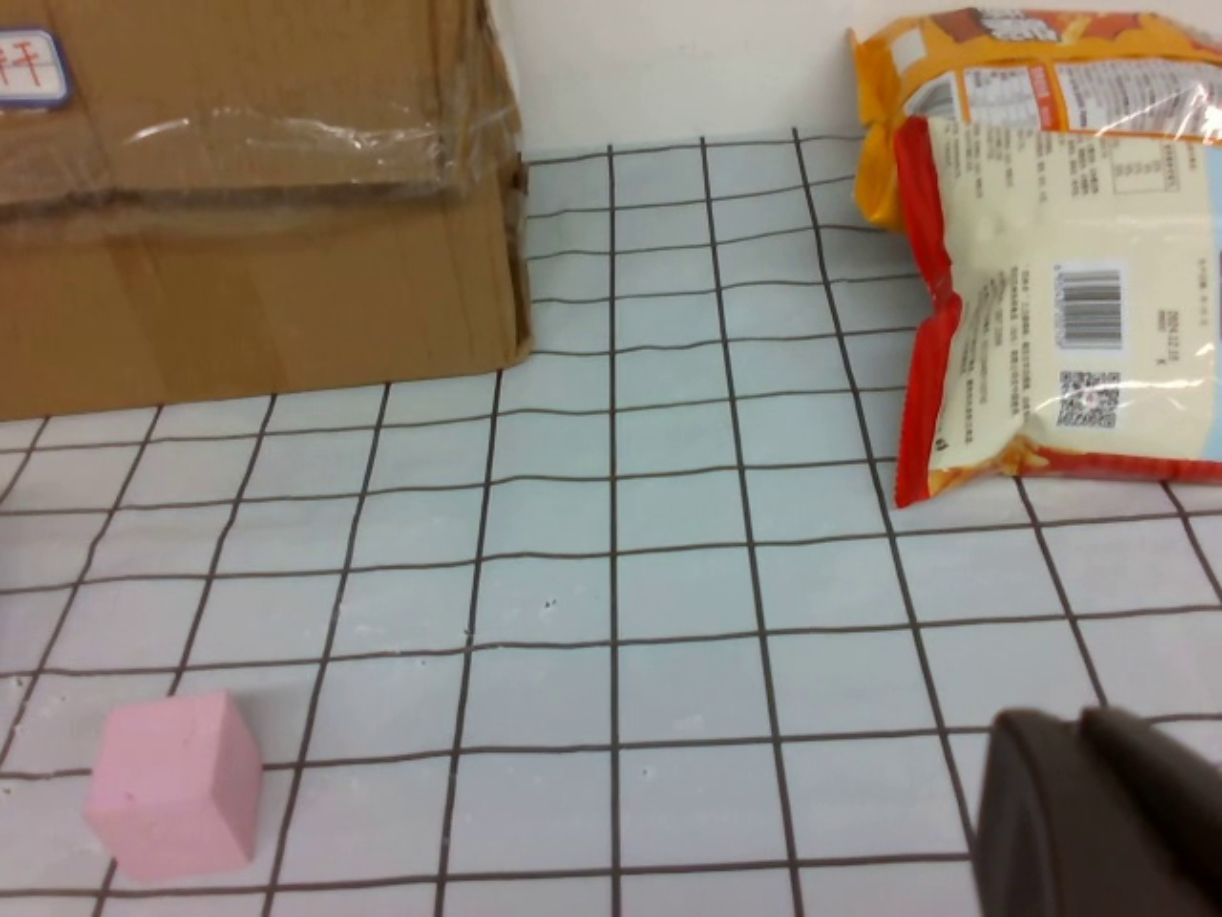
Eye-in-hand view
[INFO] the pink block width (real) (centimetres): 5.1
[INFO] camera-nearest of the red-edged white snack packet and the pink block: pink block
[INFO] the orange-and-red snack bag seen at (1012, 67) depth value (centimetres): 49.4
